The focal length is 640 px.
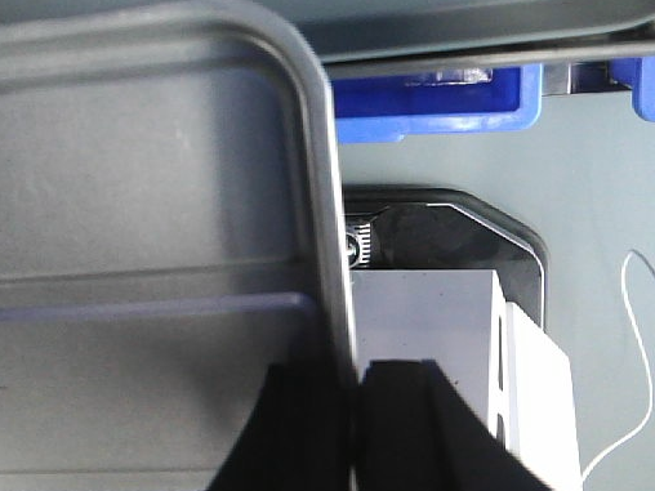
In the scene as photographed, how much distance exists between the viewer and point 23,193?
11.2 cm

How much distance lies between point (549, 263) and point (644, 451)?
16.74 inches

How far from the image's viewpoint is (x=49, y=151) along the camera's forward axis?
109mm

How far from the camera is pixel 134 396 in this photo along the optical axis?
12.1 cm

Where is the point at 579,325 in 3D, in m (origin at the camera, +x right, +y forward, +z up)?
(0.404, 1.018, -0.128)

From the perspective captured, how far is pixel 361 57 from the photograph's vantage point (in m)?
0.201

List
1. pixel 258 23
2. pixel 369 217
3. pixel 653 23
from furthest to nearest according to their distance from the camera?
pixel 369 217
pixel 653 23
pixel 258 23

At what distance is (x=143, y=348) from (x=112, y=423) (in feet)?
0.060

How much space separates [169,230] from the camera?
0.356 feet

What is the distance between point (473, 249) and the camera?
831 mm

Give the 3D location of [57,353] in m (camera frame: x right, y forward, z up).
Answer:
(-0.051, 0.123, -0.020)

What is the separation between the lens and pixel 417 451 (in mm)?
87

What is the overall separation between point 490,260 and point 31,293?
761 millimetres

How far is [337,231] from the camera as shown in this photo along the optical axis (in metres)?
0.115

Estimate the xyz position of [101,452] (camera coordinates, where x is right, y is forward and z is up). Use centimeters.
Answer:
(-4.5, 12.9, -4.1)

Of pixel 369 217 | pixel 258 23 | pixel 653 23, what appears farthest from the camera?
pixel 369 217

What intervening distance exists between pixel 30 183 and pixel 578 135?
2.964ft

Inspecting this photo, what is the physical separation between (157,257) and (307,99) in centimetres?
3.7

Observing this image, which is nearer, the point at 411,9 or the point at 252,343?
the point at 252,343

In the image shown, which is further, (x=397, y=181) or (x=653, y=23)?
(x=397, y=181)

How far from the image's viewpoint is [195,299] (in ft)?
0.371

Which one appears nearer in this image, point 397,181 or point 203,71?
point 203,71
